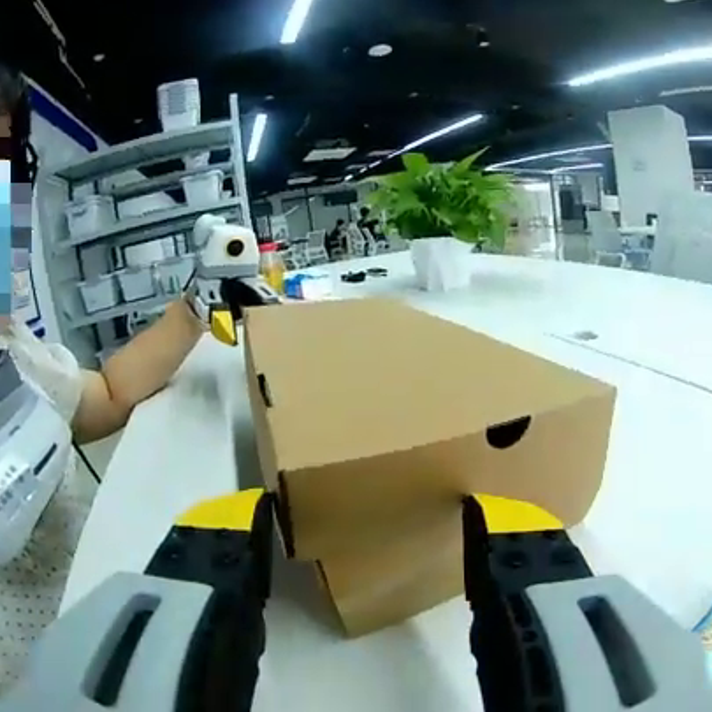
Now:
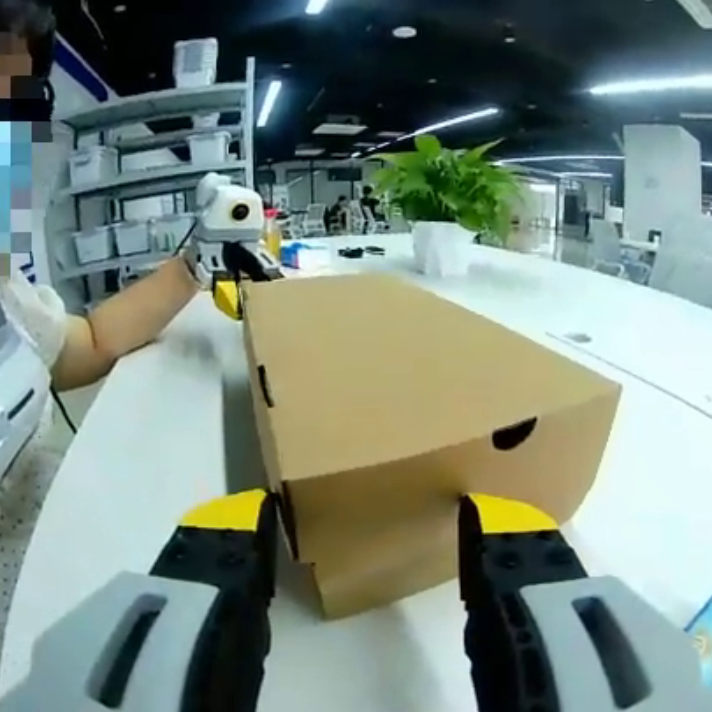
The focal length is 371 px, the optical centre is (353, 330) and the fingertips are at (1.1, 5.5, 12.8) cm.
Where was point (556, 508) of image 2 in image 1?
[563, 510]
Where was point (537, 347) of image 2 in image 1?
[526, 355]
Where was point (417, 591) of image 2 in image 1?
[431, 606]
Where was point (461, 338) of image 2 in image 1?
[459, 358]
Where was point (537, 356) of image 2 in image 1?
[526, 363]
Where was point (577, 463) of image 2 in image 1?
[581, 464]
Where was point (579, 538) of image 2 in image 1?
[589, 538]
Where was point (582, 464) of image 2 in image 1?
[587, 466]
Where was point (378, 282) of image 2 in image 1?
[380, 304]
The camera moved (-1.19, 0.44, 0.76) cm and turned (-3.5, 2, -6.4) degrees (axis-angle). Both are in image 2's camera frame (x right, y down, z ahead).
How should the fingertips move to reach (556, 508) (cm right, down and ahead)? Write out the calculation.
In image 1: (563, 510)
Lens distortion: too large to triangulate
Estimated depth ≈ 14.0 cm
Right of the camera ≈ 9.5 cm
Down from the camera ≈ 8.4 cm
Offset = (right, down, depth) − fingertips = (9.5, 8.4, 14.0) − (1.1, 5.5, 12.8) = (8.4, 2.9, 1.2) cm
Between the fingers? no
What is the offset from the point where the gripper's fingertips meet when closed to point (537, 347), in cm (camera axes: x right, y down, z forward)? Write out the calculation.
In image 1: (526, 355)
Lens distortion: too large to triangulate
Estimated depth ≈ 17.5 cm
Right of the camera ≈ 9.5 cm
Down from the camera ≈ 0.9 cm
Offset = (right, down, depth) − fingertips = (9.5, 0.9, 17.5) − (1.1, 5.5, 12.8) = (8.4, -4.6, 4.7) cm
Between the fingers? no
